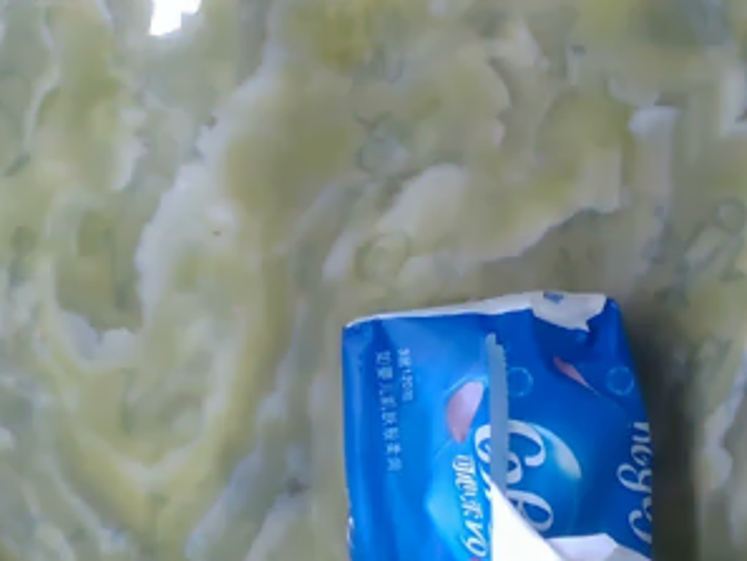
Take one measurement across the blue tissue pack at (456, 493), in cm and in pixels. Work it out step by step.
Real size ≈ 10.6 cm
Edge pixels: (351, 509), (650, 465)
Size in the image = sqrt((650 - 351)^2 + (509 - 465)^2) = 302 px
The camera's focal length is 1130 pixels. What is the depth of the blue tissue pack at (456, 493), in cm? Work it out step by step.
Depth = focal length * real size / size in the image = 1130 * 10.6 / 302 = 39.7 cm
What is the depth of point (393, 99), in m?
0.422
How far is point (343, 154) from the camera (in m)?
0.422
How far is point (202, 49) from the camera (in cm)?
42.0
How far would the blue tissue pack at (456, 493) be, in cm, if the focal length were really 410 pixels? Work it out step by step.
Depth = focal length * real size / size in the image = 410 * 10.6 / 302 = 14.4 cm
